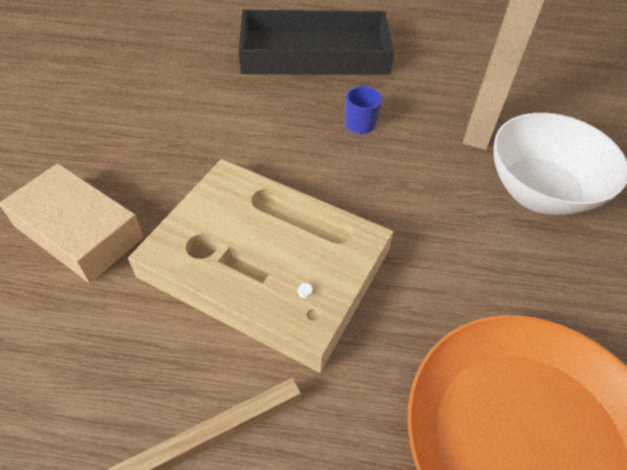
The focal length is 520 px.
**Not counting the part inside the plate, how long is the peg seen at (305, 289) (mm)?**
Around 6mm.

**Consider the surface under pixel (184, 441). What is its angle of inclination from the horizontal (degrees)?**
Around 0°.

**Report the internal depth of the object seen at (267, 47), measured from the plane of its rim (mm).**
Around 31mm.

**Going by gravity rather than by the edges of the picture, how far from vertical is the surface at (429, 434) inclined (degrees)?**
Around 53°.

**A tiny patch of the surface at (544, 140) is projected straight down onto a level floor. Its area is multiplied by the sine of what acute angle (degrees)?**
Around 32°.

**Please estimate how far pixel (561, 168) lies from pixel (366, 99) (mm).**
Around 252mm.

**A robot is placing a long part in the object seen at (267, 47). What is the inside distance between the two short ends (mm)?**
Around 202mm.

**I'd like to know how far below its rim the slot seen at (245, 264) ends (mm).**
Around 16mm.

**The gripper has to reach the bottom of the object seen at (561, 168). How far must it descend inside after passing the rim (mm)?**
Around 48mm.

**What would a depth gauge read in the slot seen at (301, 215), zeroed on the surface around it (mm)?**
Around 15mm.

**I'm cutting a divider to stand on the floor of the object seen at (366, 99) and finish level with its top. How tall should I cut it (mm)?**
Around 38mm.

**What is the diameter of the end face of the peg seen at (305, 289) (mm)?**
Around 12mm.

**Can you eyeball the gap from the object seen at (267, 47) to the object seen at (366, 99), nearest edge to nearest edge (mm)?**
Around 83mm.

